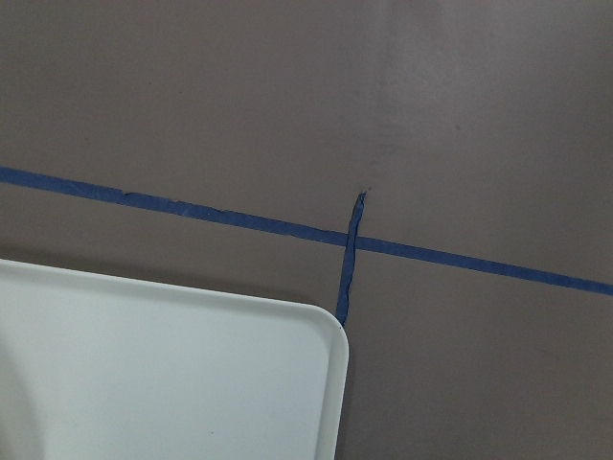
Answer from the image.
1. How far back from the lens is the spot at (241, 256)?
Approx. 31.8cm
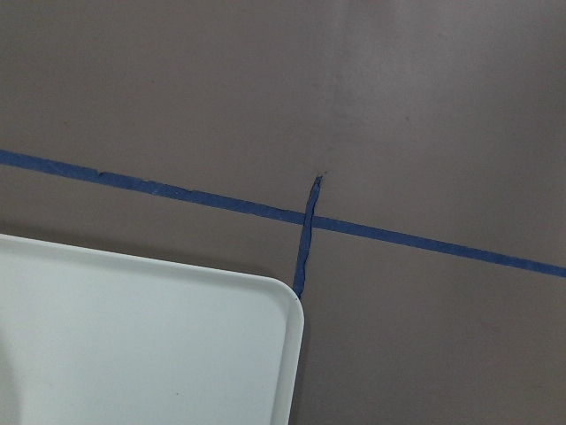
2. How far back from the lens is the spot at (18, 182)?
Approx. 28.7cm
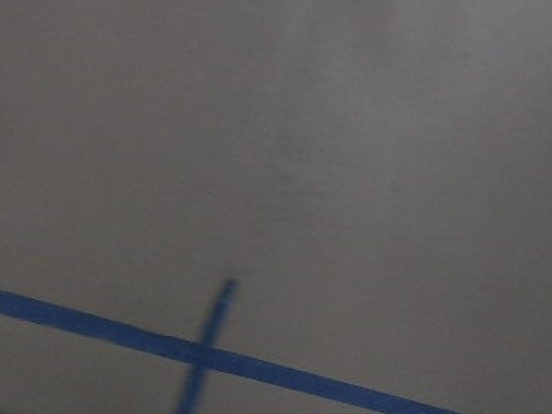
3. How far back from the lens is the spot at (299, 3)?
Approx. 36.3cm
